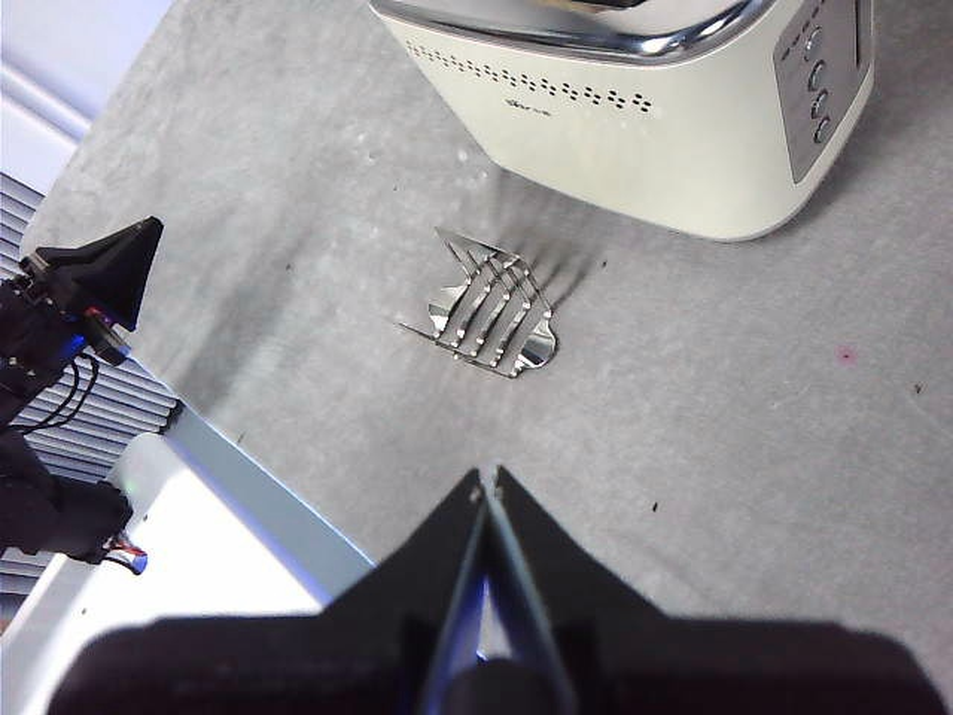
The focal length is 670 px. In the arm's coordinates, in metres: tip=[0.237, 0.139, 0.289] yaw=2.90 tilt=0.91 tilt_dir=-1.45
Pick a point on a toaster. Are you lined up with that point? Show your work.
Toaster: at (655, 105)
Spot straight below the gripper: (707, 633)
Gap right in the picture ≈ 0.027 m (measured parallel to the ground, though from here the point appears left of the landing spot)
Gap up in the picture ≈ 0.208 m
Picture right, in the arm's axes = (cos(yaw), sin(yaw)) = (cos(2.90), sin(2.90)) = (-0.971, 0.239)
Picture up, in the arm's axes = (-sin(yaw), cos(yaw)) = (-0.239, -0.971)
Move = gap right * picture right + gap up * picture up = 0.027 * (-0.971, 0.239) + 0.208 * (-0.239, -0.971) = (-0.076, -0.196) m
Target = tip + move = (0.237, 0.139) + (-0.076, -0.196) = (0.161, -0.057) m
Length of the move = sqrt((-0.076)^2 + (-0.196)^2) = 0.210 m
Lined up (within 0.02 m)? 0.210 >= 0.02, so no
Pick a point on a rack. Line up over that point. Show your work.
Rack: at (490, 306)
Spot straight below the gripper: (707, 633)
Gap right in the picture ≈ -0.119 m
Gap up in the picture ≈ 0.221 m
Picture right, in the arm's axes = (cos(yaw), sin(yaw)) = (cos(2.90), sin(2.90)) = (-0.971, 0.239)
Picture up, in the arm's axes = (-sin(yaw), cos(yaw)) = (-0.239, -0.971)
Move = gap right * picture right + gap up * picture up = -0.119 * (-0.971, 0.239) + 0.221 * (-0.239, -0.971) = (0.063, -0.243) m
Target = tip + move = (0.237, 0.139) + (0.063, -0.243) = (0.300, -0.104) m
Length of the move = sqrt(0.063^2 + (-0.243)^2) = 0.251 m
Lined up to begin with (within 0.02 m)? 0.251 >= 0.02, so no
